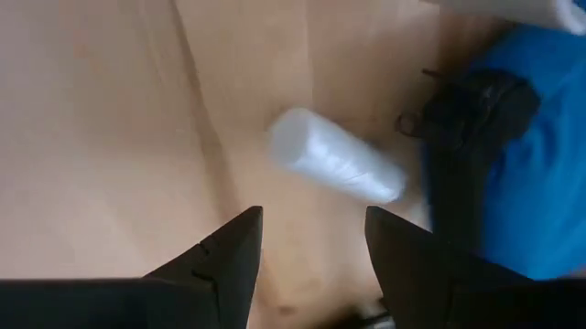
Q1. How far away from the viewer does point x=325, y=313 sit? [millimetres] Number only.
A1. 260

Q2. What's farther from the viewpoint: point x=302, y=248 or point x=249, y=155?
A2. point x=302, y=248

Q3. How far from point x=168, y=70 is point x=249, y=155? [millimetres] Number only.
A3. 53

